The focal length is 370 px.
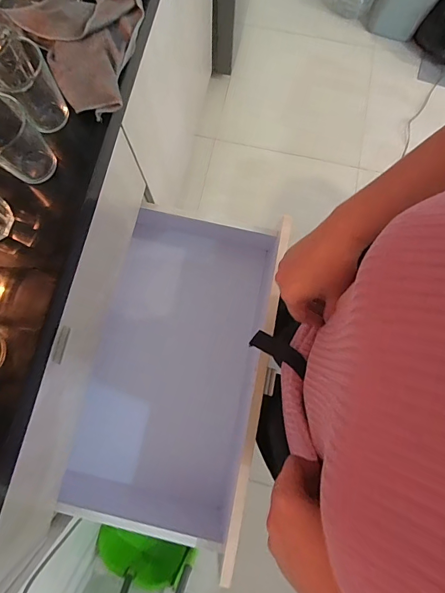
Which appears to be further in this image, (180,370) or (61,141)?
(180,370)

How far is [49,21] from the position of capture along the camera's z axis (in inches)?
18.67

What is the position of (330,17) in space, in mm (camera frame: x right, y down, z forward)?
(456, -1178, 1398)

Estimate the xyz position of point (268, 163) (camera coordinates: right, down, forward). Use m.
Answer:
(0.173, -0.510, 1.336)

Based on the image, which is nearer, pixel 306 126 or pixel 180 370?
pixel 180 370

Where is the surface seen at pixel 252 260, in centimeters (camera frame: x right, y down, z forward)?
(7.9, -10.4, 99.1)

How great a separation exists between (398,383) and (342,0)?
5.674 feet

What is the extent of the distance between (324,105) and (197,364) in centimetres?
119.9

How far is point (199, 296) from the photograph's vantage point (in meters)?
1.017

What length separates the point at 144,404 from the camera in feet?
3.149

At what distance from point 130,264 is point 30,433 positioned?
422mm

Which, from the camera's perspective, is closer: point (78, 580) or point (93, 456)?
point (93, 456)

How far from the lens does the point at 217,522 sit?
897mm

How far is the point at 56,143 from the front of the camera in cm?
51.0

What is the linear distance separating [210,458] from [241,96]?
4.289 ft

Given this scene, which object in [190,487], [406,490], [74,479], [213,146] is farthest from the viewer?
[213,146]

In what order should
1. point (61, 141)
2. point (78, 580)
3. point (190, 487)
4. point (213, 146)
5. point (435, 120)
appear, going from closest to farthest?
point (61, 141), point (190, 487), point (78, 580), point (213, 146), point (435, 120)

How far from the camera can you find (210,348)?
1037 millimetres

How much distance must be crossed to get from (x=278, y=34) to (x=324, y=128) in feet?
1.411

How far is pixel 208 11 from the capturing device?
103.9 centimetres

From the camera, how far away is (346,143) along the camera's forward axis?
1.519m

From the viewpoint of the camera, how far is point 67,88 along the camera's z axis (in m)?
0.484

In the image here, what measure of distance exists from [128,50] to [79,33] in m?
0.079
